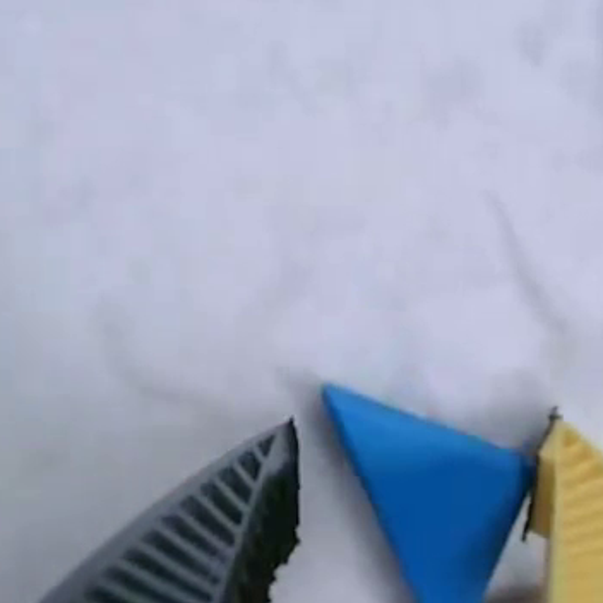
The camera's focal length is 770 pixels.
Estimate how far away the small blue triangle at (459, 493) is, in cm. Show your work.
Real span ≈ 2.5 cm
Edges: (382, 529), (535, 459)
Span in the image = √((535 - 382)² + (529 - 459)²) = 168 px
Depth = focal length × real span / span in the image = 770 × 2.5 / 168 = 11.5 cm
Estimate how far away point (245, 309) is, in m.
0.117
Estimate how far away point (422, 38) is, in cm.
11.0
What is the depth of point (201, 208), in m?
0.115
